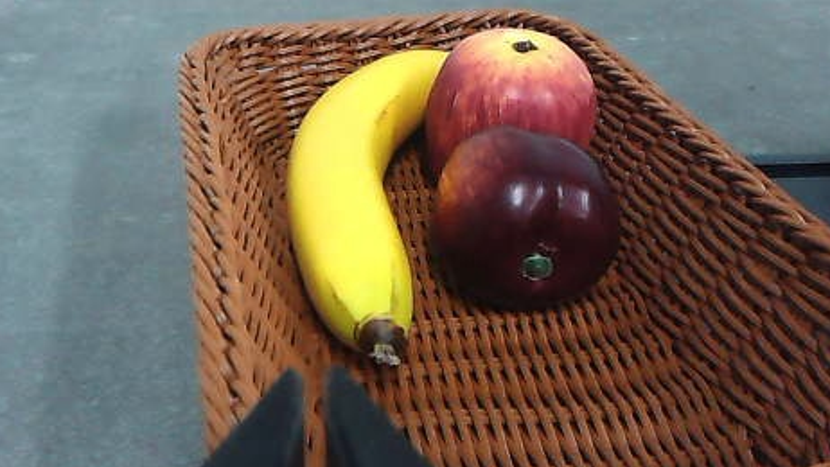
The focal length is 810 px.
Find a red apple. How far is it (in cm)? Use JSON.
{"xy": [514, 78], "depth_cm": 31.8}
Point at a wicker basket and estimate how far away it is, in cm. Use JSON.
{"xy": [679, 419], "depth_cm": 25.6}
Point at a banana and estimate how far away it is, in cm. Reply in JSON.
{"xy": [351, 257], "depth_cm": 26.5}
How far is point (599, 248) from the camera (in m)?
0.277
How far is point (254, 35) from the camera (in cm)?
38.2
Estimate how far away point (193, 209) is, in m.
0.261
